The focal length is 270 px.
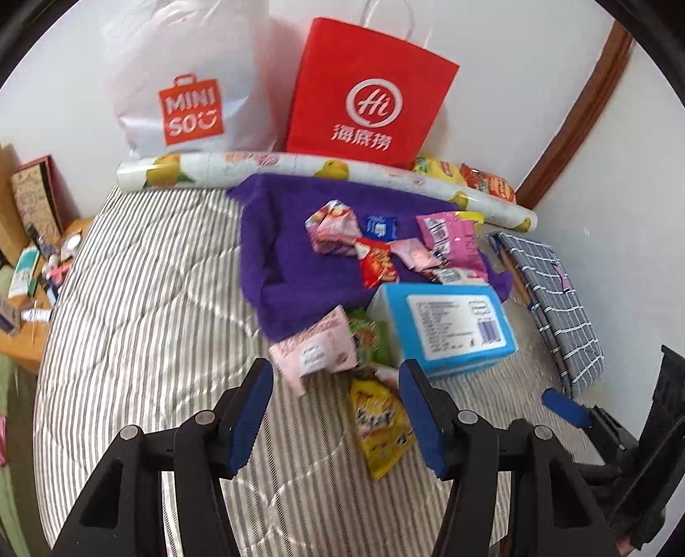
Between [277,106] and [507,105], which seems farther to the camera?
[507,105]

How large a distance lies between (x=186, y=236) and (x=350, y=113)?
11.56 inches

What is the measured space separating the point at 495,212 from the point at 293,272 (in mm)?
458

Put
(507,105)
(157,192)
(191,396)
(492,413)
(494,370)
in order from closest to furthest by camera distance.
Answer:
1. (191,396)
2. (492,413)
3. (494,370)
4. (157,192)
5. (507,105)

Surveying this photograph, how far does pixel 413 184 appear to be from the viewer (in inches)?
16.83

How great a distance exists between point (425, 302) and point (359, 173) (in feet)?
0.781

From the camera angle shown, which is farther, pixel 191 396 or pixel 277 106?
pixel 277 106

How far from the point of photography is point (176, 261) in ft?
0.886

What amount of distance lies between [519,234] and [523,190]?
0.696 feet

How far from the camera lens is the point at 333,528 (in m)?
0.150

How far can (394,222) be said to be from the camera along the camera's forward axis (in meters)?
0.383

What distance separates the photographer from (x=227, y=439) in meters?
0.064

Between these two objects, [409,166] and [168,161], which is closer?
[168,161]

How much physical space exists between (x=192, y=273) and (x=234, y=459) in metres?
0.253

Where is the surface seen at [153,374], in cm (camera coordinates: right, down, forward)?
(-16.8, 8.3, 18.8)

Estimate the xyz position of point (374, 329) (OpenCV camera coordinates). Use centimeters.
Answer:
(2.6, 4.1, 21.7)

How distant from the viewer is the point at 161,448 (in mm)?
57

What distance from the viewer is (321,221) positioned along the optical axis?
0.304 m

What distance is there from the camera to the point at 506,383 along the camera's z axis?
28.5 cm

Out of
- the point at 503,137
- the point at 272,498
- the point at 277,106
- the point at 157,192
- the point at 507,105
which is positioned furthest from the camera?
the point at 503,137

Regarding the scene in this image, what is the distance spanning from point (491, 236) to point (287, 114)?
44.4 centimetres

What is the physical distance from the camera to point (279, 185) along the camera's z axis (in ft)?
1.193

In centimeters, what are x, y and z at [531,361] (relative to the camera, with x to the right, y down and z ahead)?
(28.7, 12.0, 32.4)
